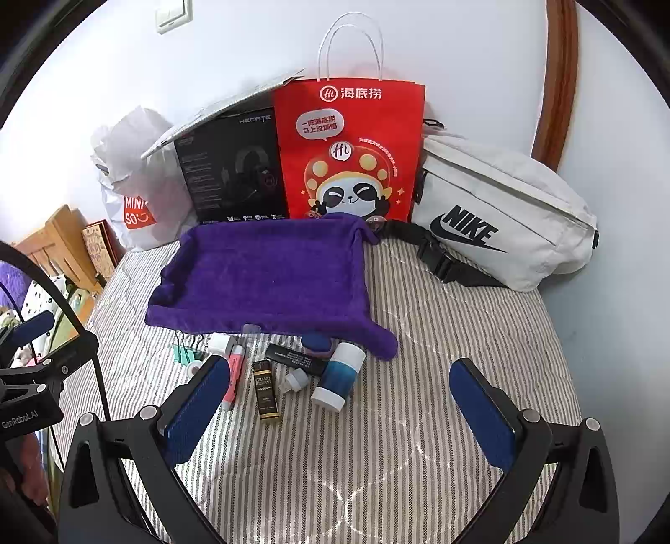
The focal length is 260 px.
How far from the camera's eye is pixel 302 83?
11.41 inches

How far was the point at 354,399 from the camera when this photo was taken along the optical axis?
277 millimetres

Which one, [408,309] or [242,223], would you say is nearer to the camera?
[408,309]

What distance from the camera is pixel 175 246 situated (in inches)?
18.77

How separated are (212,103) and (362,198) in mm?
379

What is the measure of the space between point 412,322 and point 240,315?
230 mm

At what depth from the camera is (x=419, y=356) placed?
310 mm

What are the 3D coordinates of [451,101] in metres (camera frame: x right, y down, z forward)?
(0.212, -0.351, 0.365)

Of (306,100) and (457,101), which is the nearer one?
(306,100)

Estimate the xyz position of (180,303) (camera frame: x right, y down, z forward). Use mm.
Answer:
(-265, 32, 367)

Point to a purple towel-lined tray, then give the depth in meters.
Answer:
(268, 272), 0.408 meters

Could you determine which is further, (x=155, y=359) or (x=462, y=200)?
(x=462, y=200)

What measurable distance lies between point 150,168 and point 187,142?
88 mm

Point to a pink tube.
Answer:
(234,376)

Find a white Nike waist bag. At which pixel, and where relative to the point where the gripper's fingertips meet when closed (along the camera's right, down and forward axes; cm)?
[502,217], offset (24.3, -13.8, 19.4)

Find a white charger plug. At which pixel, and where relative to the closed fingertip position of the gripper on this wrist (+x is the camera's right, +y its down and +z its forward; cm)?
[218, 342], offset (-15.8, 3.9, 17.2)

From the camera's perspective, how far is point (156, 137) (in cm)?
39.9

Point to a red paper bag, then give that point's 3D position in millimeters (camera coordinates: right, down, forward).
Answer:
[351, 150], at (18, -215, 373)

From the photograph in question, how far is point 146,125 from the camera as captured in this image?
360mm

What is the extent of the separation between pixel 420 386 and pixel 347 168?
343 millimetres

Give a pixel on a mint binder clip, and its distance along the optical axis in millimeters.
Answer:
(186, 352), 298 millimeters

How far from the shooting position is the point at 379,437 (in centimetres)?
24.4

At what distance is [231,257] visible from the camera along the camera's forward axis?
435mm
